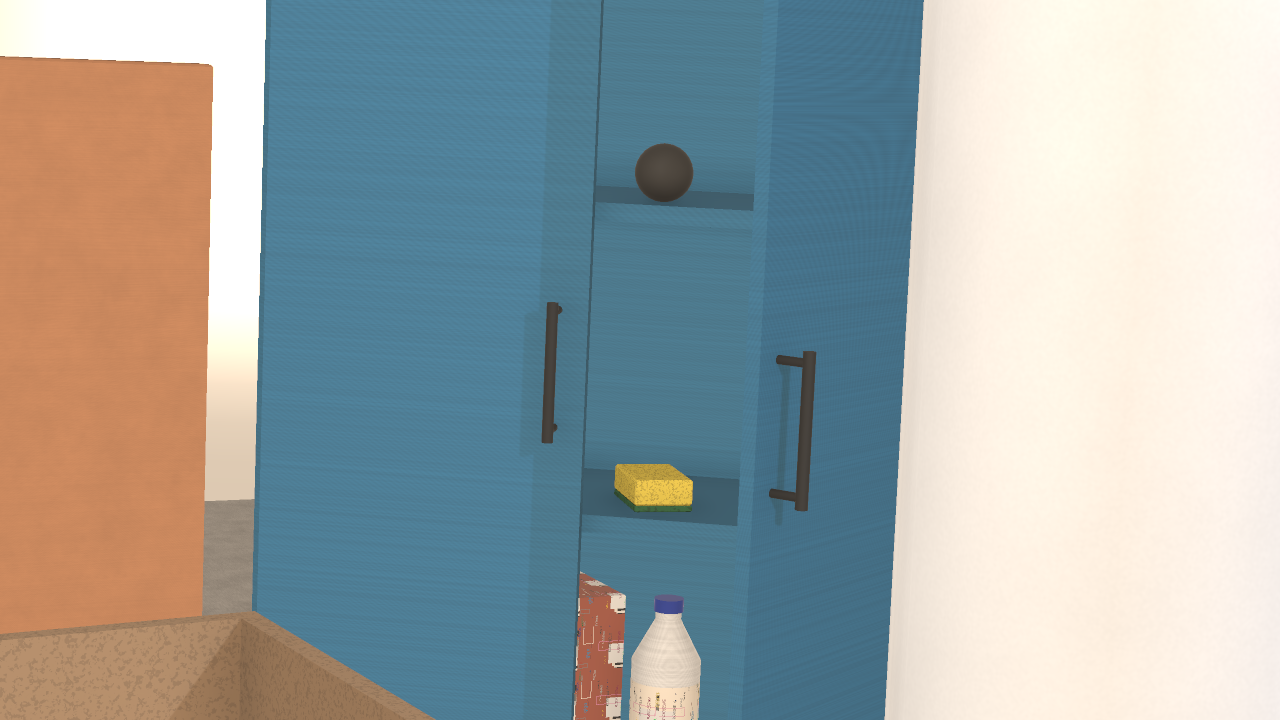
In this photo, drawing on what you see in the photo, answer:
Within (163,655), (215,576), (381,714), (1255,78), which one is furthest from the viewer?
(215,576)

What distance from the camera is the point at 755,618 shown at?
6.676 ft

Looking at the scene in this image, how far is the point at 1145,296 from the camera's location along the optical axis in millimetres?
345

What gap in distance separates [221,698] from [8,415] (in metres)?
3.096

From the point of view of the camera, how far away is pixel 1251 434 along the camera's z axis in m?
0.349

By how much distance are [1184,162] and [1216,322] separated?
0.077 feet

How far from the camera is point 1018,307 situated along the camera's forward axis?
1.159 feet

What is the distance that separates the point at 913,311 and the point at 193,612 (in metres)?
3.825

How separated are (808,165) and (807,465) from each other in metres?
0.251

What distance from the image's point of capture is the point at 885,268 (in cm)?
215.1

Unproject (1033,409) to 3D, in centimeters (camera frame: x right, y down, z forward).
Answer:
(5.8, 0.7, 35.4)

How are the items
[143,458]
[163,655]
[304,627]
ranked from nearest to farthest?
[163,655]
[304,627]
[143,458]

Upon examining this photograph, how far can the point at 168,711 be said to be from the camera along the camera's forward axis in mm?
932

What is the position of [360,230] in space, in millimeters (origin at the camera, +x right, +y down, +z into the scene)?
(-269, -125, 2324)

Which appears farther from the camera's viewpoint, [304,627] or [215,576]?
[215,576]

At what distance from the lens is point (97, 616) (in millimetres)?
4026

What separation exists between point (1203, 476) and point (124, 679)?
64.6 cm

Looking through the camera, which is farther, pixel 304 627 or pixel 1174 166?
pixel 304 627

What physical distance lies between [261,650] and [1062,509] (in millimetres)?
616

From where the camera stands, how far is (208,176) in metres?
4.000

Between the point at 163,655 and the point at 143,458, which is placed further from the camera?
the point at 143,458

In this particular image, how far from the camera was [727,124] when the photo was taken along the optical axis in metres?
2.518

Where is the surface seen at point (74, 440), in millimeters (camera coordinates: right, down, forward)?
(-930, 132, 3968)
